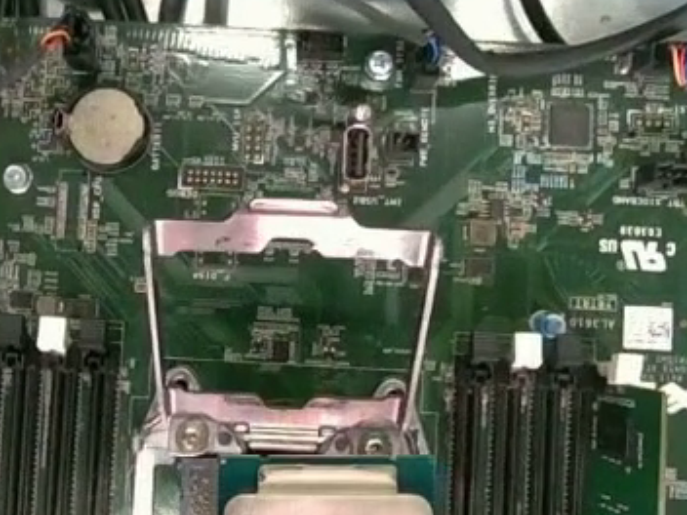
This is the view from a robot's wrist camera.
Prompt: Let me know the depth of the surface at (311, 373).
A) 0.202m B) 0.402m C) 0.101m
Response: A

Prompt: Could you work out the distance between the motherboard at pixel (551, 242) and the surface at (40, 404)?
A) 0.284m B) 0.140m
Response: B

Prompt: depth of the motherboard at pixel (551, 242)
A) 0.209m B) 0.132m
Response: A

